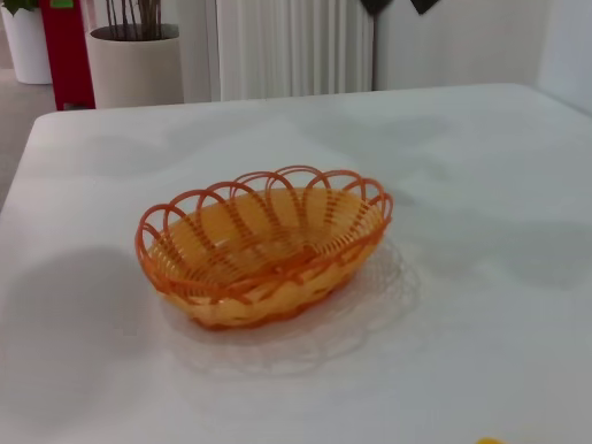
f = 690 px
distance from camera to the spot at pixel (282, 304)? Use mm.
391mm.
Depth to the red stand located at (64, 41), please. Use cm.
303.3cm.
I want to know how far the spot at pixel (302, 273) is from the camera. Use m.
0.397m.
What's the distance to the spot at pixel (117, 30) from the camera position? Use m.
2.796m.
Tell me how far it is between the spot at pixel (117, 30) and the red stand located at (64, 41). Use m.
0.372m.
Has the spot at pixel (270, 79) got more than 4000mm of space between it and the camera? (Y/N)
N.
